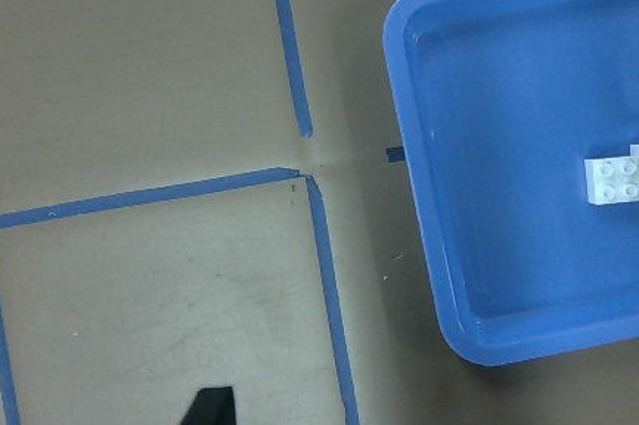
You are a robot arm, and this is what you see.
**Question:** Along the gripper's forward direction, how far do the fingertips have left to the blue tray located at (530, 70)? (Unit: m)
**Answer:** 0.349 m ahead.

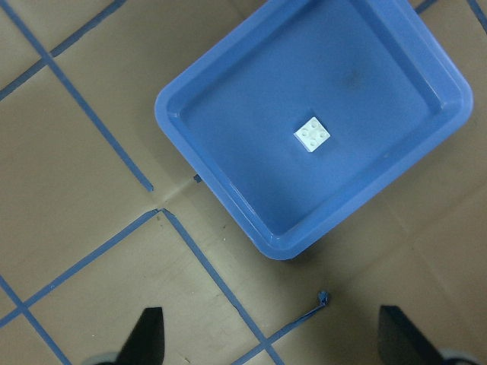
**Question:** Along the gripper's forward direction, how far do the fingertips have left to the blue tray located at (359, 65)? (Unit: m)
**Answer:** 0.322 m ahead.

